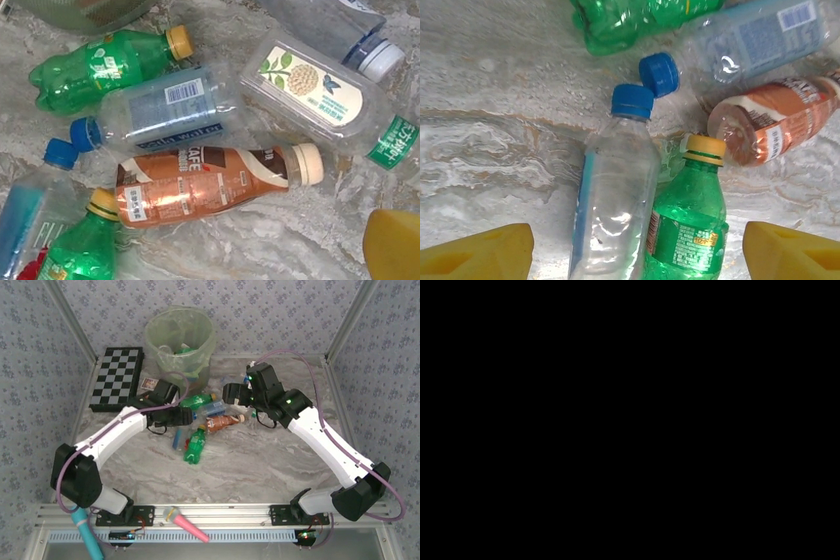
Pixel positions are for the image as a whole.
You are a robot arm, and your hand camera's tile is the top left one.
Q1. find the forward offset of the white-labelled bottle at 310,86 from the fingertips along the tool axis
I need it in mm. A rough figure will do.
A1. 199 mm

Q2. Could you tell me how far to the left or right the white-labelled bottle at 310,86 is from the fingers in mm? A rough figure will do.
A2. right: 109 mm

